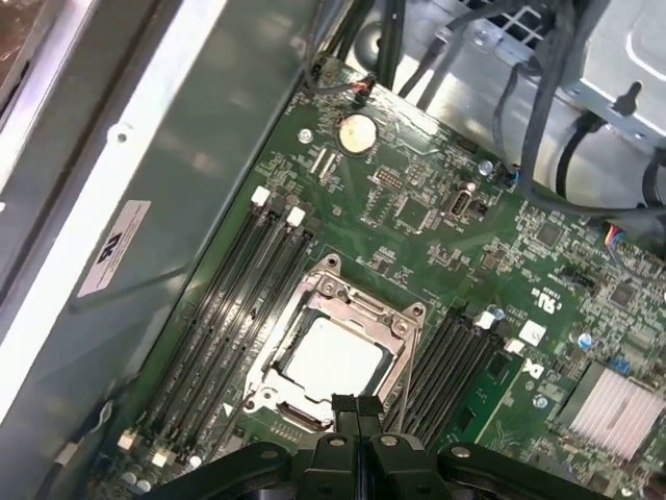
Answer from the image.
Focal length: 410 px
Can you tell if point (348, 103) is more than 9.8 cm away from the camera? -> yes
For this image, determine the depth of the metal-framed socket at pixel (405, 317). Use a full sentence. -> The distance from the camera to the metal-framed socket at pixel (405, 317) comes out to 23.2 cm.
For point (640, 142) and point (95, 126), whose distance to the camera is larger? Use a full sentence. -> Comparing how far point (640, 142) and point (95, 126) are from the camera, the farther is point (640, 142).
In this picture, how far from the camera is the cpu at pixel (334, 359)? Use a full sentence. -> Along the camera's viewing axis, the cpu at pixel (334, 359) is 22.9 cm out.
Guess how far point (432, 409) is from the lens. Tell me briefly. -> The depth of point (432, 409) is 23.9 cm.
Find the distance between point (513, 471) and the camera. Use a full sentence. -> From the viewpoint of this photo, point (513, 471) is 9.9 cm away.
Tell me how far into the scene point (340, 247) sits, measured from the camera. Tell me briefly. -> The photo places point (340, 247) at a depth of 23.2 cm.
